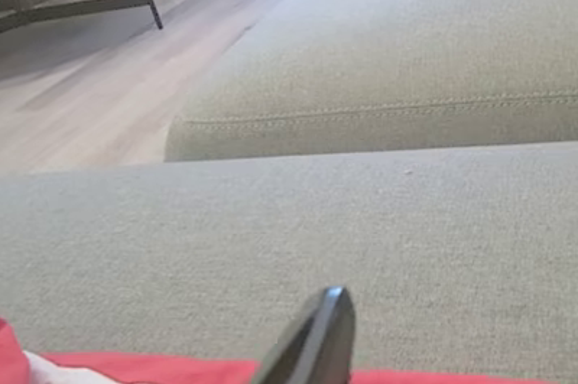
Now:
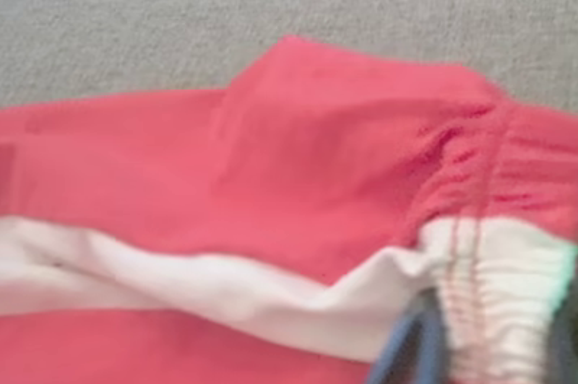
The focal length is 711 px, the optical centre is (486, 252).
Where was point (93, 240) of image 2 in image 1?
out of view
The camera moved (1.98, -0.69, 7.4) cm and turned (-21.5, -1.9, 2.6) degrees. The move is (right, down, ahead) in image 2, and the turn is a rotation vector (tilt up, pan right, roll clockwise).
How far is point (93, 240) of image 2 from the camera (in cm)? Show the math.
In image 1: out of view, so can't triangulate
Estimated depth: about 15.1 cm
